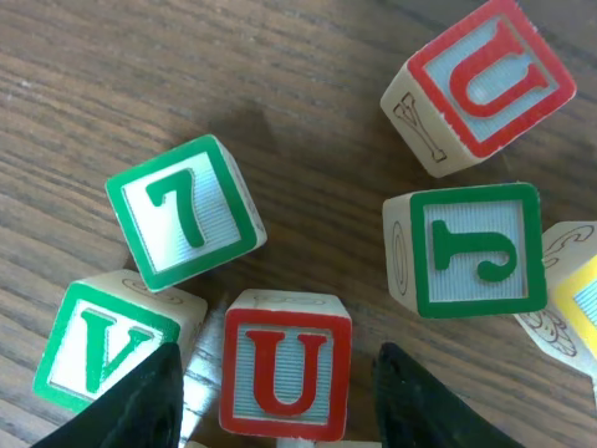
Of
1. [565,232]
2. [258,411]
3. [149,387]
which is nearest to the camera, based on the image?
[149,387]

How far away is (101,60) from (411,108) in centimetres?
9.7

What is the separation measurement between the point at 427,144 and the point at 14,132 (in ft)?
0.419

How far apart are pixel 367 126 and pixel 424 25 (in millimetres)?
36

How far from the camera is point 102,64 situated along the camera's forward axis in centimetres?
12.5

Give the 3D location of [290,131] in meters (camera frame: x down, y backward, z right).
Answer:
(-0.029, -0.125, -0.003)

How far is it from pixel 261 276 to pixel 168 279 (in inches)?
1.42

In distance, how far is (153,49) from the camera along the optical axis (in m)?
0.125

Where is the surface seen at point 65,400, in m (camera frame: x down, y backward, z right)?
(0.043, -0.094, -0.057)

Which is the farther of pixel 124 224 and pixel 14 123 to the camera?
pixel 14 123

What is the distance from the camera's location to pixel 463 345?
0.410ft

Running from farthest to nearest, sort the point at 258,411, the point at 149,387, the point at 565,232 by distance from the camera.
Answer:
the point at 565,232 → the point at 258,411 → the point at 149,387

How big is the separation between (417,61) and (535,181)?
0.058 m

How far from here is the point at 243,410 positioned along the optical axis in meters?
0.094

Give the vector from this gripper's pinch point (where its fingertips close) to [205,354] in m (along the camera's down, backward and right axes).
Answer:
(0.007, -0.029, -0.022)

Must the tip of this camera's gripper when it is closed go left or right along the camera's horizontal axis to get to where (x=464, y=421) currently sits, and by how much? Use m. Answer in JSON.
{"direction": "right", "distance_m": 0.032}

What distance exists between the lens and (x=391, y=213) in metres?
0.113

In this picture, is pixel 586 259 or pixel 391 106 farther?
pixel 391 106

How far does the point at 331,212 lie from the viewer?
0.125 meters

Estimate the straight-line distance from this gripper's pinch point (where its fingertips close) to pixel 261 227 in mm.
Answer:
39

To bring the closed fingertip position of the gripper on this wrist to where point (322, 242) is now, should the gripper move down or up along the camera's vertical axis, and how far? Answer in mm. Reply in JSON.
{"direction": "up", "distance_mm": 28}

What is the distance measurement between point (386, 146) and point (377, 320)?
53 millimetres

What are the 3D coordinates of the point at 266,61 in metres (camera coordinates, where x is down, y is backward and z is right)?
(-0.051, -0.126, -0.010)

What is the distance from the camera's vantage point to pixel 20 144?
0.409 feet

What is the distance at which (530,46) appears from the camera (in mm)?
97

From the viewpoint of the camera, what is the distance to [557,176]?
126mm

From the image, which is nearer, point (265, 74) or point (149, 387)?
point (149, 387)
